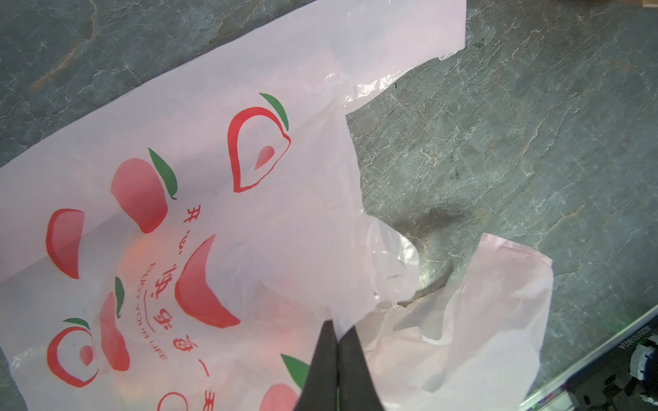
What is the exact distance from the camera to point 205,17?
241mm

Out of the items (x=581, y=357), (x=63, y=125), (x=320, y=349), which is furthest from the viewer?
(x=581, y=357)

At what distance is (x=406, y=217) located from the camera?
0.829ft

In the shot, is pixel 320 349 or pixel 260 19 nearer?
pixel 320 349

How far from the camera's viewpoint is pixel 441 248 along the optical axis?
0.26 m

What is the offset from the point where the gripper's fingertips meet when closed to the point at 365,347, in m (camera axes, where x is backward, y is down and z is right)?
(-0.159, 0.097, 0.038)

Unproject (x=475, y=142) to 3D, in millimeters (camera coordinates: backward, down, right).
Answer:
(-262, -64, 163)

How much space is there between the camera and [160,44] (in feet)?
0.78

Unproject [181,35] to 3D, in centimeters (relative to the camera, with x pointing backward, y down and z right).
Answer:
(-23.8, -16.2, -15.5)

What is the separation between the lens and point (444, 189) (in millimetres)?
257

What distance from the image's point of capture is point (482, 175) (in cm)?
26.2

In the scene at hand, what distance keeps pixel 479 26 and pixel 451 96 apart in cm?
8.6

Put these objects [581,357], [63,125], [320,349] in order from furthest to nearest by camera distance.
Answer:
1. [581,357]
2. [63,125]
3. [320,349]

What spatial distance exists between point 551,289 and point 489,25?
0.30 meters

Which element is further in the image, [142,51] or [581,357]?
[581,357]

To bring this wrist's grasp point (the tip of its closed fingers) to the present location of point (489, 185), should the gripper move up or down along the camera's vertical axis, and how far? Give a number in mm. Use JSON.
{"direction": "up", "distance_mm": 69}

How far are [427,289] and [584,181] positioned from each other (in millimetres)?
225

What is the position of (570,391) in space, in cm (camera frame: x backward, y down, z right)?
(-25.4, 19.5, 26.4)

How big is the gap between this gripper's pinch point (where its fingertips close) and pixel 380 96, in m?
0.23

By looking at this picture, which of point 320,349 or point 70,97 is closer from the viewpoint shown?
point 320,349

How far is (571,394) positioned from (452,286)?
0.570ft

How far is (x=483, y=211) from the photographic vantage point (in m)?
0.26

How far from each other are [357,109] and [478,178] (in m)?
0.15

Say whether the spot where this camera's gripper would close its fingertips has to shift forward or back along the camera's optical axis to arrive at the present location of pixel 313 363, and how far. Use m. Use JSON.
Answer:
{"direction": "back", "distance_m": 0.022}

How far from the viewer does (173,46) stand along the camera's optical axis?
237mm

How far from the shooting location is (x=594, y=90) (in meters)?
0.28

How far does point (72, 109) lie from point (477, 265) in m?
0.45
